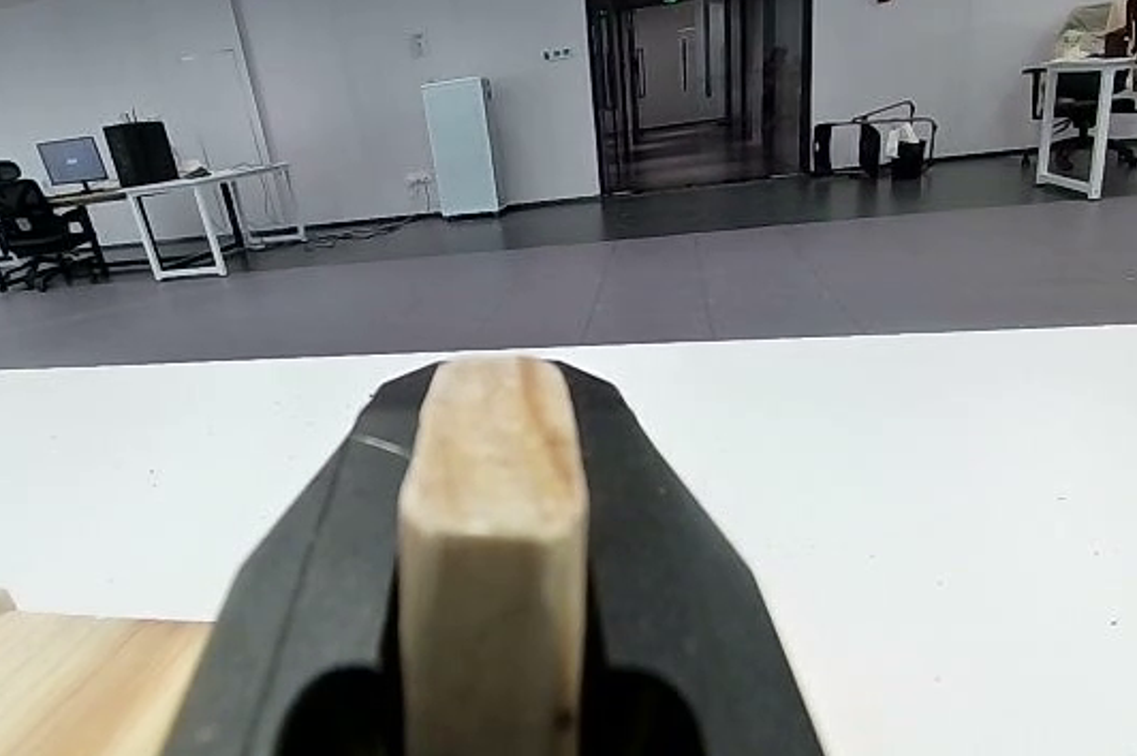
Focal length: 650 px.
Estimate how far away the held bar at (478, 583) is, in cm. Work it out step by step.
True size ≈ 1.7 cm
Opposite edges: (398, 583), (586, 583)
Size in the image = 586 − 398 = 188 px
Depth = focal length × true size ÷ size in the image = 650 × 1.7 ÷ 188 = 5.9 cm
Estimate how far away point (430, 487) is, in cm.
6.4
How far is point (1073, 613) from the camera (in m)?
0.19
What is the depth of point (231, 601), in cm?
6.1
